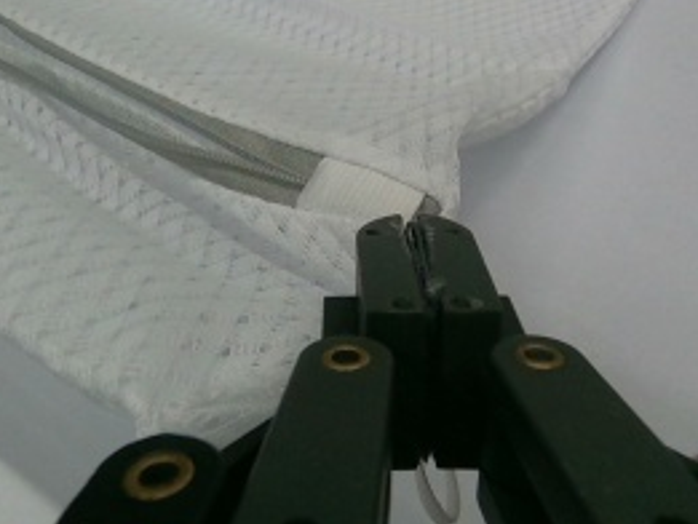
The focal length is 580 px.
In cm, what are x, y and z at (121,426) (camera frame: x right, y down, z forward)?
(-5.1, 3.7, 13.3)

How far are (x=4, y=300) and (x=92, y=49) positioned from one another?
98 mm

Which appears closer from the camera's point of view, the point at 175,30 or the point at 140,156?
the point at 140,156

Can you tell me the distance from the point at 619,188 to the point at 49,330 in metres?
0.168

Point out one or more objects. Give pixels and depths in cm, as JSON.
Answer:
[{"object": "zipper", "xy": [76, 100], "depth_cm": 19.5}]

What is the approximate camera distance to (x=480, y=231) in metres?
0.174

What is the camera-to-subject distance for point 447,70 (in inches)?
8.27

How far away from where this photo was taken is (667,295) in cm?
15.8

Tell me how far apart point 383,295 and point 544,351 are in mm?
23

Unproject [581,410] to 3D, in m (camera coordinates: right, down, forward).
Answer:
(0.025, 0.016, 0.061)

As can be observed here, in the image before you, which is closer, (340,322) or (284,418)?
(284,418)

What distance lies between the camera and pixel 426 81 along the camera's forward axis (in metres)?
0.206

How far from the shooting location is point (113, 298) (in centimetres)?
14.7

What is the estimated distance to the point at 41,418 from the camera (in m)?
0.147

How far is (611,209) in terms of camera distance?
177mm

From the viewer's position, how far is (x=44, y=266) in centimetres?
15.8

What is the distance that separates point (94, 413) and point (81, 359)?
1.3cm
